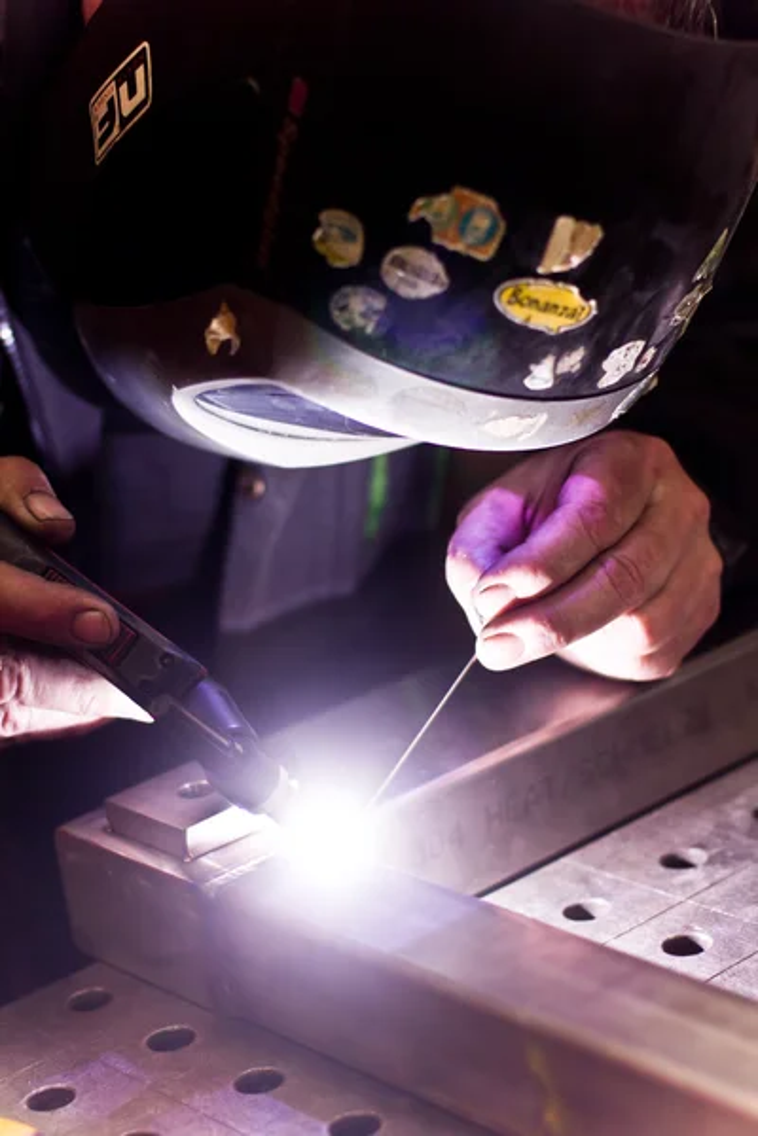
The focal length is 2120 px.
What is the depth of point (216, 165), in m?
0.634
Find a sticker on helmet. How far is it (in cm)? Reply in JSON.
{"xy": [122, 101], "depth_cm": 67.2}
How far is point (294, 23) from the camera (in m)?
0.613
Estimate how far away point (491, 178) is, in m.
0.598
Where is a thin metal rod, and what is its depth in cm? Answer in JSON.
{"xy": [421, 735], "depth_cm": 84.1}
